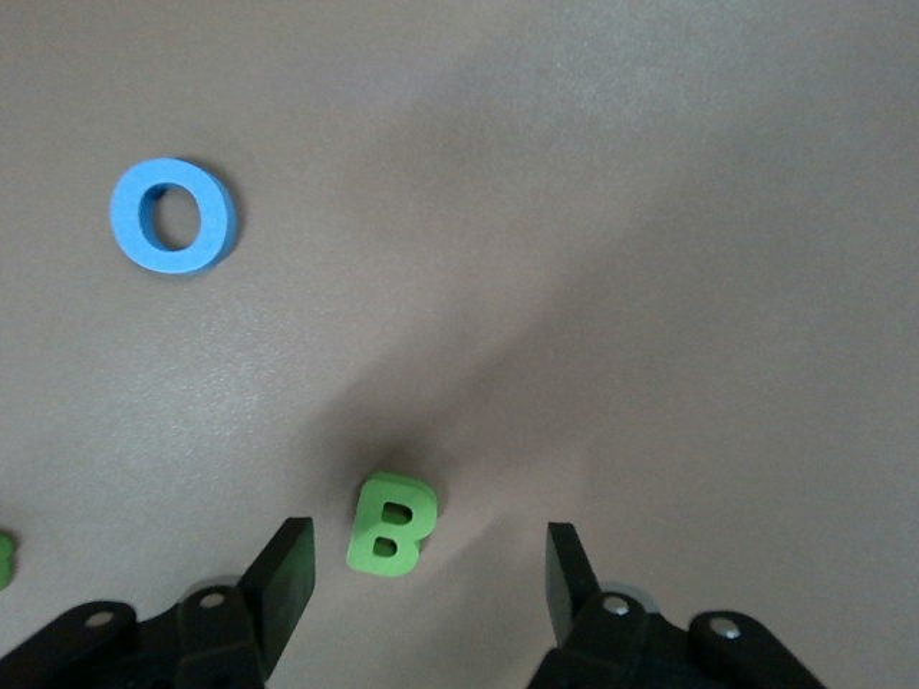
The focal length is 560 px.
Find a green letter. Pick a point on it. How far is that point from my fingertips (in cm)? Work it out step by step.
Where the fingertips would meet: at (429, 561), depth ≈ 16.4 cm
Green letter: at (397, 505), depth ≈ 17.8 cm
Ahead = object depth - fingertip depth = 17.8 - 16.4 = 1.4 cm
Right of the fingertips ≈ -1.1 cm
Down from the fingertips ≈ -1.3 cm
Distance = √(ahead² + right² + down²) = √(1.4² + (-1.1)² + (-1.3)²) = 2.2 cm
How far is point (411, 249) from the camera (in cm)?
17.0
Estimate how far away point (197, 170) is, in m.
0.16
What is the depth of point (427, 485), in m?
0.18
